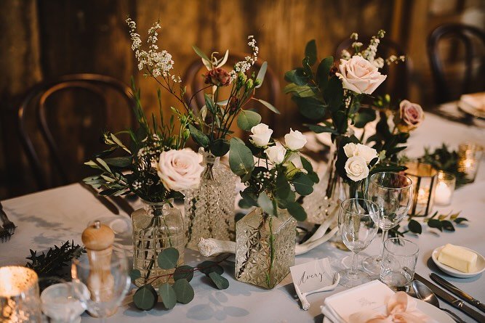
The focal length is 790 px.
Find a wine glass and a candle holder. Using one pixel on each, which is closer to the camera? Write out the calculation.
Wine glass: pixel (388, 207), depth ≈ 141.1 cm
Candle holder: pixel (422, 187), depth ≈ 158.4 cm
Compare the depths: 141.1 < 158.4
Closer: wine glass
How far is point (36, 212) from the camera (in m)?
1.58
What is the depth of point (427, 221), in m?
1.56
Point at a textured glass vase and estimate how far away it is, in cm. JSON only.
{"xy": [211, 204], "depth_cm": 141.8}
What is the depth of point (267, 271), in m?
1.34
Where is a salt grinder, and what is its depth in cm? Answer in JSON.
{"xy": [99, 260], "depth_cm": 116.9}
